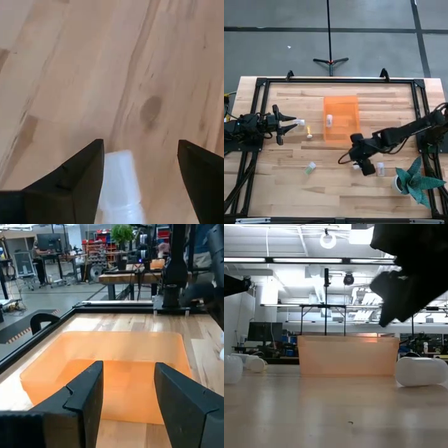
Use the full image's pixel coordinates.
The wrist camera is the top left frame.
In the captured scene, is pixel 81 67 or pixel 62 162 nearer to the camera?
pixel 62 162

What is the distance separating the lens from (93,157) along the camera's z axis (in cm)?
8.4

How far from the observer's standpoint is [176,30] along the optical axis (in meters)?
0.207

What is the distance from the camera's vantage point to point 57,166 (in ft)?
0.597

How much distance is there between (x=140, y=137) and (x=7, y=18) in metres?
0.190

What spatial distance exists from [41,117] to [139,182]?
0.108 m

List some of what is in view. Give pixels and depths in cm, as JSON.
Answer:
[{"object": "white bottle", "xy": [121, 187], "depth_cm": 16.7}]

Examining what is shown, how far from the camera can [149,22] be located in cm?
21.1

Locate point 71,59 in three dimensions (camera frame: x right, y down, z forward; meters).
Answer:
(-0.040, -0.052, 0.206)

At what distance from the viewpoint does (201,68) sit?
19.4cm

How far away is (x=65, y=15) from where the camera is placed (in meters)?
0.220

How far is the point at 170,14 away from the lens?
212mm

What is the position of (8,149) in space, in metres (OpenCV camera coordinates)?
(-0.094, 0.034, 0.189)

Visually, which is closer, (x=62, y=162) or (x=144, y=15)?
(x=62, y=162)

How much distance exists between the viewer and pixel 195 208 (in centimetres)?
8.5

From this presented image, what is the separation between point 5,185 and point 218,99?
20.9cm

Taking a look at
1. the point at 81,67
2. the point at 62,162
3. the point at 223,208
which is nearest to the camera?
the point at 223,208

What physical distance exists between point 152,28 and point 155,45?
0.020m
